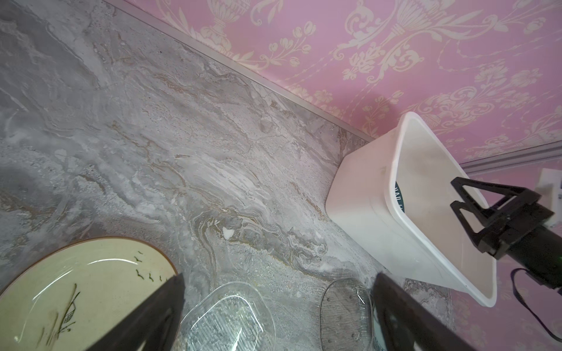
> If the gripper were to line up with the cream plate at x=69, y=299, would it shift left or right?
Left for the cream plate.
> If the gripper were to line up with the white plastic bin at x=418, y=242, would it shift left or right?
Right for the white plastic bin.
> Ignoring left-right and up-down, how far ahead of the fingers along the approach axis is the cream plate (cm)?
Roughly 8.3 cm ahead of the tips.
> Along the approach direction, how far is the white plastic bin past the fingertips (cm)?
Roughly 16.7 cm.
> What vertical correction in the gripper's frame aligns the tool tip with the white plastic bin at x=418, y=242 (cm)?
The gripper should go 14.3 cm down.
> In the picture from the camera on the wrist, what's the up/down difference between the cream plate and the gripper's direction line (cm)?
Go 14.3 cm down.
